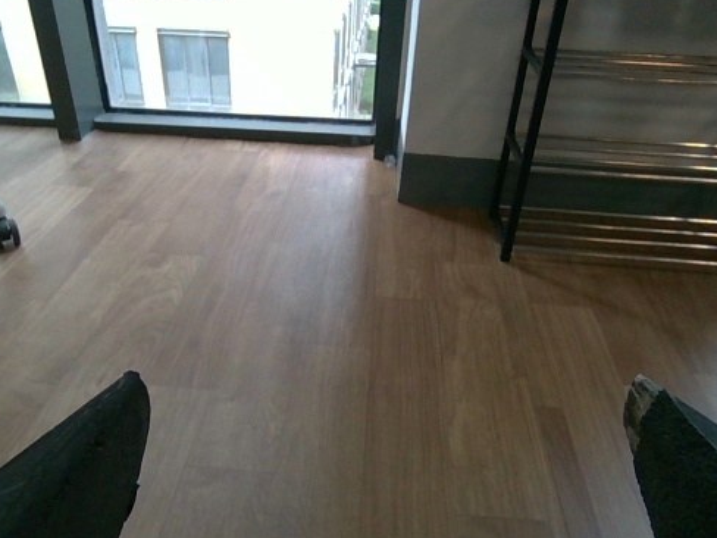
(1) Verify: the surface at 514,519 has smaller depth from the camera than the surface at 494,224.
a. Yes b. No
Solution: a. Yes
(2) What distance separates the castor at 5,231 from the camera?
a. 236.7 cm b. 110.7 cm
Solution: b. 110.7 cm
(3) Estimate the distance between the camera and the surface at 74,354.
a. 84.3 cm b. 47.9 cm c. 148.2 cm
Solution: a. 84.3 cm
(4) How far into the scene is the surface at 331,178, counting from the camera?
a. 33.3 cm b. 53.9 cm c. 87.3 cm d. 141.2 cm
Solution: d. 141.2 cm
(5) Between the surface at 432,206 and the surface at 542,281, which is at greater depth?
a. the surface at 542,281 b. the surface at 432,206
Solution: b. the surface at 432,206
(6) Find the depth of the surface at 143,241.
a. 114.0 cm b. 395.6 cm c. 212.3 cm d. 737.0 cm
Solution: a. 114.0 cm
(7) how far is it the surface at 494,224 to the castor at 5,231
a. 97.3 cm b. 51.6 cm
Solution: a. 97.3 cm
